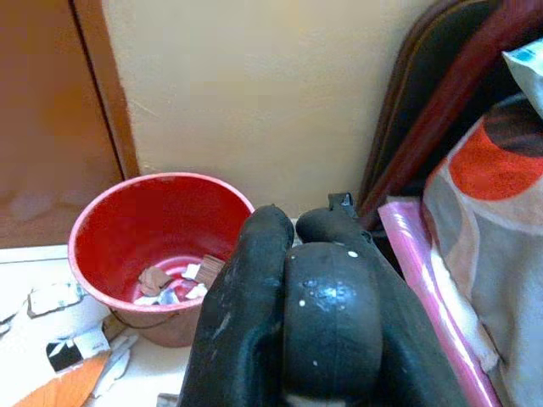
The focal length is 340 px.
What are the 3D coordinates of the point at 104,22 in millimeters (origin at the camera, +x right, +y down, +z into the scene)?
(-225, -230, 455)

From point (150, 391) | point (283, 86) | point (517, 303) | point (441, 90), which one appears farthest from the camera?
point (150, 391)

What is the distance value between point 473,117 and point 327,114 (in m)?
0.234

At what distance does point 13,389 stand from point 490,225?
0.856 m

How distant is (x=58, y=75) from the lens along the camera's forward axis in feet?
1.658

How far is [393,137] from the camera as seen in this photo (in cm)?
60.0

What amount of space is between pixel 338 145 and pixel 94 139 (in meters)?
0.451

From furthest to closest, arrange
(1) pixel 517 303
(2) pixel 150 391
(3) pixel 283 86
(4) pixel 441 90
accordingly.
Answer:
(2) pixel 150 391, (3) pixel 283 86, (4) pixel 441 90, (1) pixel 517 303

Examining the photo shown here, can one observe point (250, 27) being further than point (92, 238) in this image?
No

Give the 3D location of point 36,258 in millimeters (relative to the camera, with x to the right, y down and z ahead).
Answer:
(-559, 143, 800)

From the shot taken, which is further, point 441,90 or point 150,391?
point 150,391

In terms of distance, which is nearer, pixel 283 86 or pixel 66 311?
pixel 283 86

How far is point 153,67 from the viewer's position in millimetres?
515

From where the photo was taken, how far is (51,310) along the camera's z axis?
72.3 cm

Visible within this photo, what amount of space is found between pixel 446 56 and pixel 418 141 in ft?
0.404

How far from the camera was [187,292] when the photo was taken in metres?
0.790

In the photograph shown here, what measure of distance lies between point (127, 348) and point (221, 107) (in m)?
0.526

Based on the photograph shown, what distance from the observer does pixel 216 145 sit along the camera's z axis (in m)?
0.650

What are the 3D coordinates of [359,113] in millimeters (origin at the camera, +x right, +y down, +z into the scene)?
(153, -153, 632)

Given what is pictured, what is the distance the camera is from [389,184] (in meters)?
0.617

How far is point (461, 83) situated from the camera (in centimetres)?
45.3

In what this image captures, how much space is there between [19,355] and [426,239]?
79.8 centimetres

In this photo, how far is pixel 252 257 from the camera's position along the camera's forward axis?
0.068m
